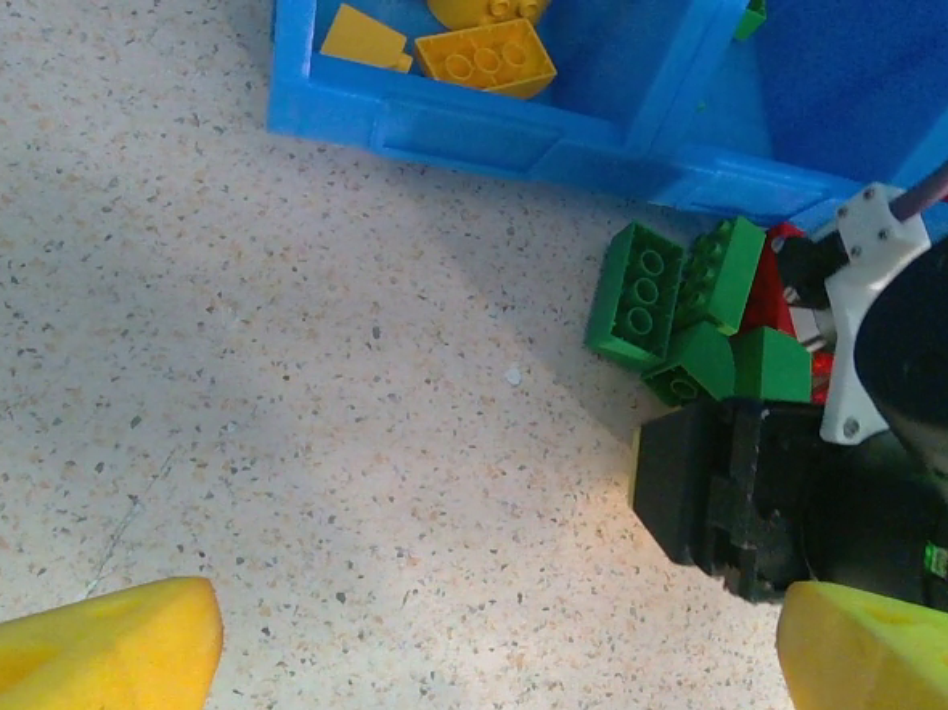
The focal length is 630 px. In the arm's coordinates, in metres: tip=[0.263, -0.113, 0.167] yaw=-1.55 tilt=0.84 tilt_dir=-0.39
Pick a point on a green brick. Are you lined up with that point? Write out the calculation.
Green brick: at (637, 293)
Going straight down, the gripper lands at: (327, 584)
Offset right in the image ≈ 0.133 m
Offset up in the image ≈ 0.133 m
Image right, in the arm's axes = (cos(yaw), sin(yaw)) = (cos(-1.55), sin(-1.55)) = (0.021, -1.000)
Image up, in the arm's axes = (-sin(yaw), cos(yaw)) = (1.000, 0.021)
Move = offset right * image right + offset up * image up = 0.133 * (0.021, -1.000) + 0.133 * (1.000, 0.021) = (0.136, -0.130) m
Target = tip + move = (0.263, -0.113) + (0.136, -0.130) = (0.399, -0.243) m
Length of the move = sqrt(0.136^2 + (-0.130)^2) = 0.188 m
Lined up (within 0.02 m)? 0.188 >= 0.02, so no
